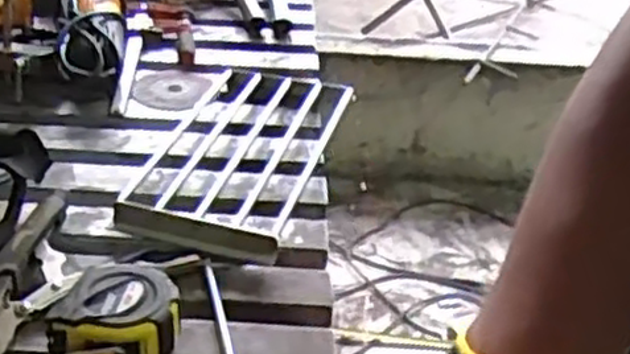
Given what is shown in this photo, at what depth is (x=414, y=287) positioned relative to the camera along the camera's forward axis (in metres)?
2.195

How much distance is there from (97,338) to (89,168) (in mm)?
285

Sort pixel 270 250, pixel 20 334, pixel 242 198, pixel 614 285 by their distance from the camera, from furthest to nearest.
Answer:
pixel 242 198 > pixel 270 250 > pixel 20 334 > pixel 614 285

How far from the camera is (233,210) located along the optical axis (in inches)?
33.22

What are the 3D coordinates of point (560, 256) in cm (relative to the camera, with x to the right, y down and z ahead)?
(9.8, 3.2, 38.3)

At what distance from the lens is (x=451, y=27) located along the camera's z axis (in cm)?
287.9

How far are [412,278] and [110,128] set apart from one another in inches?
54.25

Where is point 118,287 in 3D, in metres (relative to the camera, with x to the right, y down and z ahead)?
(-0.142, 0.080, 0.654)

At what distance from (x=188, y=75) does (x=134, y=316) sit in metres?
0.490

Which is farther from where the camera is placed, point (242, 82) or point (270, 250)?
point (242, 82)

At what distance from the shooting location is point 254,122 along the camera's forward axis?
98.7 centimetres

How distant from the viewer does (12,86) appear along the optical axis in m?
0.995

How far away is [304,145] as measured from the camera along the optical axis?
0.949m

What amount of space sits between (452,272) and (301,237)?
4.831 ft

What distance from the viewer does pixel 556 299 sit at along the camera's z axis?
381 mm

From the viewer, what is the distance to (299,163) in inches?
36.13

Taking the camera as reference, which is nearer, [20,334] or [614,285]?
[614,285]

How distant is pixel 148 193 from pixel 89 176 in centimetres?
6.3

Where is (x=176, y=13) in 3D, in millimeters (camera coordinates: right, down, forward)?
(-183, -215, 1205)

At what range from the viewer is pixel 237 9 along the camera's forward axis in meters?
1.275

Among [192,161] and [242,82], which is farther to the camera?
[242,82]

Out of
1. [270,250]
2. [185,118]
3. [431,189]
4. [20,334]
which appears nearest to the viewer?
[20,334]

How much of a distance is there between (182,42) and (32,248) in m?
0.472
